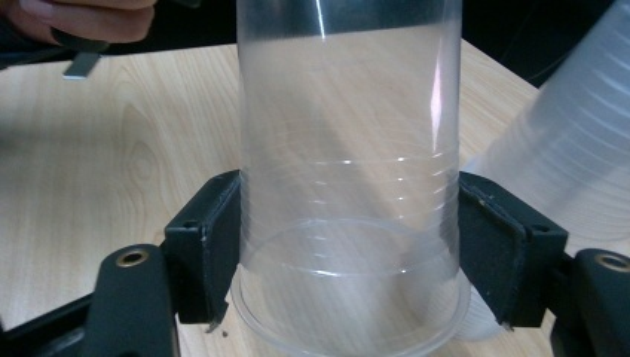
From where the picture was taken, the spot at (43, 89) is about 0.30 meters away.
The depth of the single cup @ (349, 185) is 0.08 meters.
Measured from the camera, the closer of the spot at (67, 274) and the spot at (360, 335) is the spot at (360, 335).
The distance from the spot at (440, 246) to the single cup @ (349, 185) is 0.03 meters.
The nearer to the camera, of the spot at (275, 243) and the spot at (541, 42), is the spot at (275, 243).
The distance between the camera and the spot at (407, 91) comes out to 0.08 meters.
